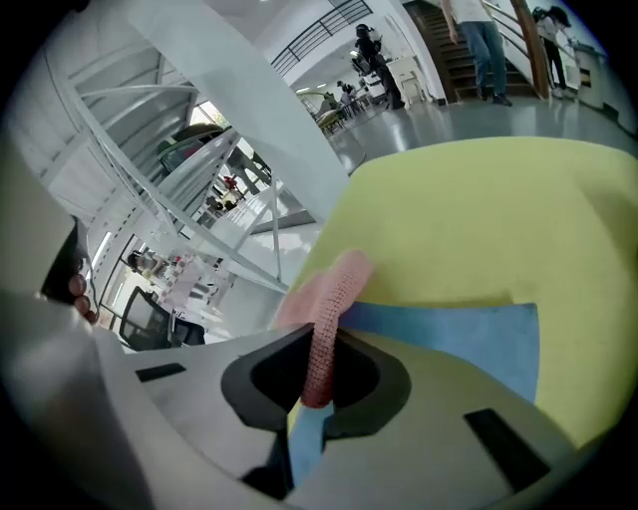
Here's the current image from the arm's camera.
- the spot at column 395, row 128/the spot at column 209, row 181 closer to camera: spot at column 209, row 181
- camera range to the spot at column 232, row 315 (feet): 5.1
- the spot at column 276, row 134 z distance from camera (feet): 1.8
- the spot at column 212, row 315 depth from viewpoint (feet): 6.1
